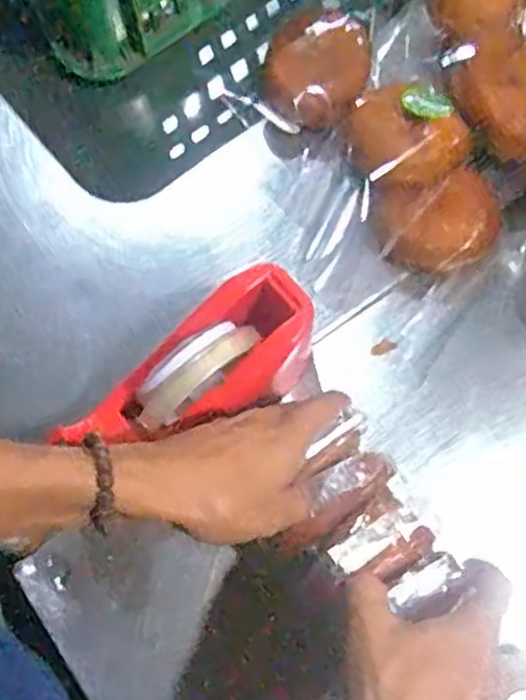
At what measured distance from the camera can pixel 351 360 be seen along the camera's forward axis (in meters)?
0.546

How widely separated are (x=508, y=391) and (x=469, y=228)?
0.397 ft

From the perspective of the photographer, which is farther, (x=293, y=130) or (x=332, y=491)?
(x=293, y=130)

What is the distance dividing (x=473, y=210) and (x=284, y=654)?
33.7 centimetres

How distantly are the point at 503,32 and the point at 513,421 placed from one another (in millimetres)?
277

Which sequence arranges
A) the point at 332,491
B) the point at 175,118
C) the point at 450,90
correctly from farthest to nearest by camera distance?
the point at 175,118, the point at 450,90, the point at 332,491

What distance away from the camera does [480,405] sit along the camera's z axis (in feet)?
1.744

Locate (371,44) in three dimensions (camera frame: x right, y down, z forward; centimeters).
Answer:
(8.0, -22.7, 55.8)

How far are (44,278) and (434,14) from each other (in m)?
0.351

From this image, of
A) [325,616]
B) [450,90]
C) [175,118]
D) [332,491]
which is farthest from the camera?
[175,118]

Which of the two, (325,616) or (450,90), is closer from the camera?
(325,616)

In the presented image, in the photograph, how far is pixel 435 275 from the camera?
54.4cm

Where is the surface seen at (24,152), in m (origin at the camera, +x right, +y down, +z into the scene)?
(-0.180, -0.149, 0.559)

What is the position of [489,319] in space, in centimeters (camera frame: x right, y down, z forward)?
(16.5, -2.2, 53.6)

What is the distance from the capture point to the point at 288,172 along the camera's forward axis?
57.3 centimetres

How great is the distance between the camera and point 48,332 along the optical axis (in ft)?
1.877

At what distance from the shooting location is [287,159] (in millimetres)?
573

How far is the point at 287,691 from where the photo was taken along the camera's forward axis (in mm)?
475

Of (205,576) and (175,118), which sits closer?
(205,576)

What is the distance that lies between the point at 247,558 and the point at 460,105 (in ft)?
1.162

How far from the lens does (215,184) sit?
57.9 centimetres

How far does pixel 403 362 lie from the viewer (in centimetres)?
54.3

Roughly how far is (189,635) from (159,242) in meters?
0.294
